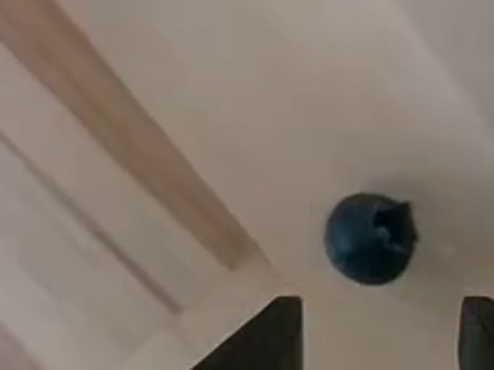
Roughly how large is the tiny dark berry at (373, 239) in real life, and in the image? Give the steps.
Actual size ≈ 1.6 cm
Edges: (323, 239), (417, 239)
Size in the image = 417 − 323 = 94 px
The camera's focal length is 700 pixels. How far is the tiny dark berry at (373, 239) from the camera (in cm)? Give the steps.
Distance from the camera = focal length × actual size ÷ size in the image = 700 × 1.6 ÷ 94 = 11.9 cm
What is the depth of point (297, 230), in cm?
12.3
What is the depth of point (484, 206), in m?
0.123
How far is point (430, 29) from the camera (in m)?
0.119
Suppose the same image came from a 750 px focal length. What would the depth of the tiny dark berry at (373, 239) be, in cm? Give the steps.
Distance from the camera = focal length × actual size ÷ size in the image = 750 × 1.6 ÷ 94 = 12.8 cm
